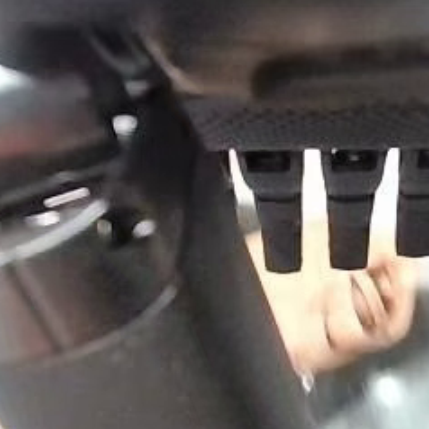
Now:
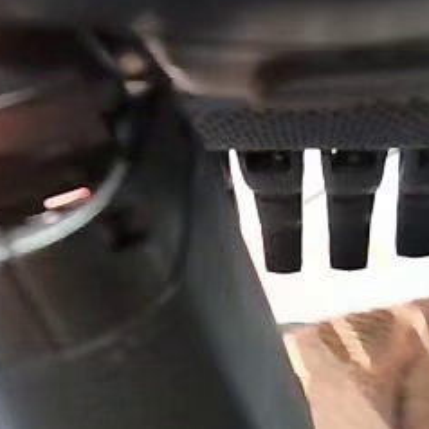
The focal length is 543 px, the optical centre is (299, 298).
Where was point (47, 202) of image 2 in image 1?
on the gripper
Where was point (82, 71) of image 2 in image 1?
on the gripper
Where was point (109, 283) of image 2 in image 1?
on the gripper
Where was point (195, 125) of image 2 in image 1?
on the gripper
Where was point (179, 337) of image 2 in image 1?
on the gripper
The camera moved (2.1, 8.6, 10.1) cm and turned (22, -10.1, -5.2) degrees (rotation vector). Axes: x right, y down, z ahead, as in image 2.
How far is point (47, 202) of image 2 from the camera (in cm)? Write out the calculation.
Same point in image 1: it moves with the camera, so can't triangulate
Estimated depth ~ 5.8 cm
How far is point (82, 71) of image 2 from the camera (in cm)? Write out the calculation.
Same point in image 1: it moves with the camera, so can't triangulate
Estimated depth ~ 5.6 cm
